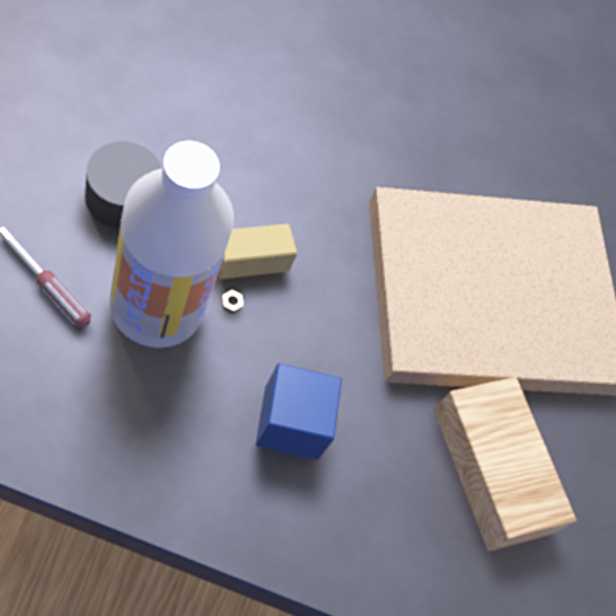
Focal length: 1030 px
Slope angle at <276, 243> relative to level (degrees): 0
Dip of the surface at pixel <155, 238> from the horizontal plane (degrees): 60
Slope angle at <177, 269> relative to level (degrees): 90
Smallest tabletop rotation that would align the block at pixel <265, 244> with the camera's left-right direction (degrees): 14
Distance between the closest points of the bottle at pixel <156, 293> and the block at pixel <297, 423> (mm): 60
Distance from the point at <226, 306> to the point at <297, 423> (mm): 109
